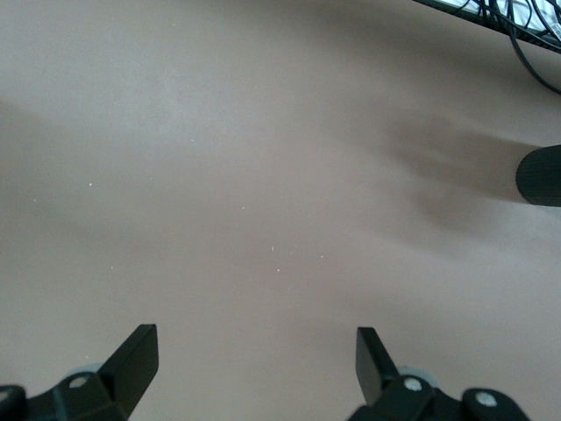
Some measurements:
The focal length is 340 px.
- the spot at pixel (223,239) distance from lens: 57.8 cm.
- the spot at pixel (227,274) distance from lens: 58.3 cm.
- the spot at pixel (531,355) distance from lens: 58.2 cm.
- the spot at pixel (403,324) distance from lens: 58.3 cm.
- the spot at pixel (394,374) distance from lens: 11.3 cm.
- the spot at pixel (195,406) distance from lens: 60.2 cm.
